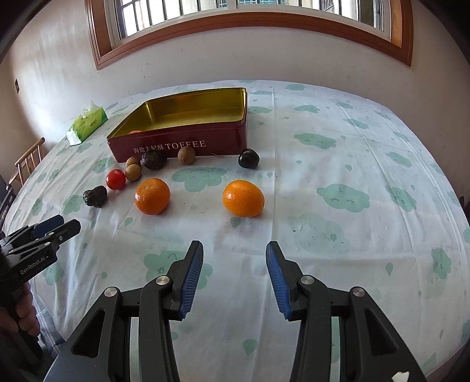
If we keep only the pixel columns to the left of the green tissue pack's center, is the dark cherry at [248, 159]'s center kept?
Answer: no
To slide the green tissue pack to the nearest side edge of the photo, which way should it move, right or left?
Answer: left
If crop_x is updated from the red tomato at [115, 179]'s center x to the dark cherry at [248, 159]'s center x, does the crop move toward the left or right?
Answer: right
If this photo were converted to a disparity image with closer points shown lighter, which would be lighter, the green tissue pack or the dark cherry at [248, 159]?
Answer: the dark cherry
If the camera may only move in a straight line, which of the green tissue pack or the red tomato at [115, 179] is the shorter trip to bump?
Answer: the red tomato
